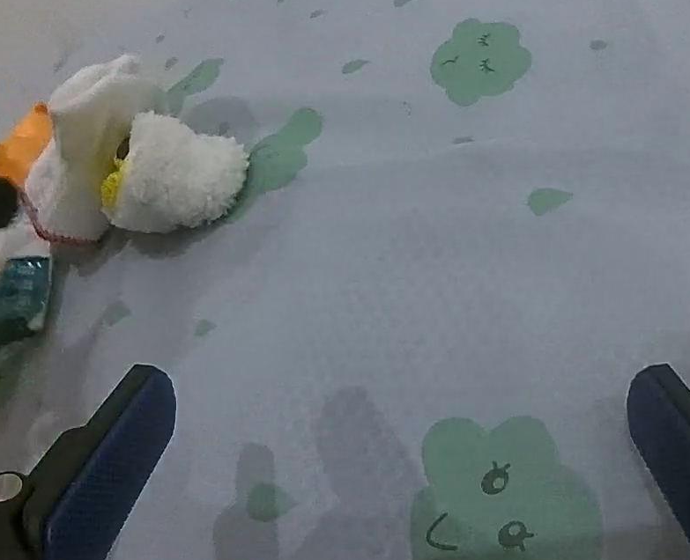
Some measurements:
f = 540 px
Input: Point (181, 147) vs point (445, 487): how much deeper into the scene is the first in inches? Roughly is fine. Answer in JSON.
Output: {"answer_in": 3}
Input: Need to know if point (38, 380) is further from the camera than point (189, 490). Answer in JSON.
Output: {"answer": true}
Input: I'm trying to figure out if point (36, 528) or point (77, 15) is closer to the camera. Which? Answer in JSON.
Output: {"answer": "point (36, 528)"}
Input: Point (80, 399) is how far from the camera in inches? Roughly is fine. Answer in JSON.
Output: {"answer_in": 8}
